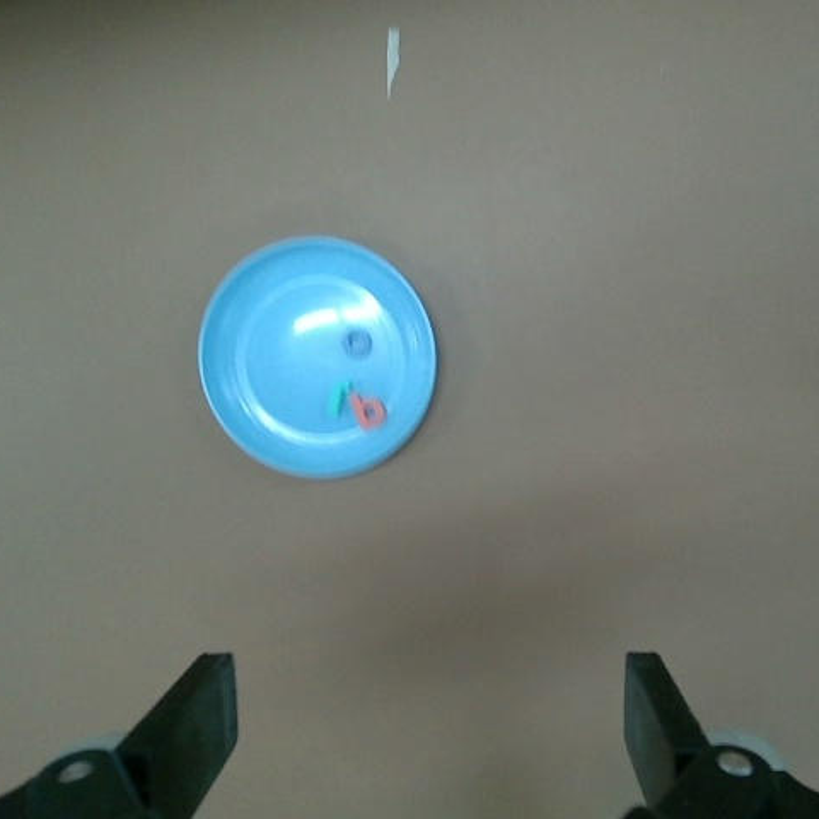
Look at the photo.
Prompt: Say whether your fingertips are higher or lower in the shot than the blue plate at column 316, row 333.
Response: Lower

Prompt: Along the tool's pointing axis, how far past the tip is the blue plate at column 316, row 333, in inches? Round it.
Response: 16 in

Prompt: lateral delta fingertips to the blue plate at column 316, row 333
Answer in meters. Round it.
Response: Left 0.13 m

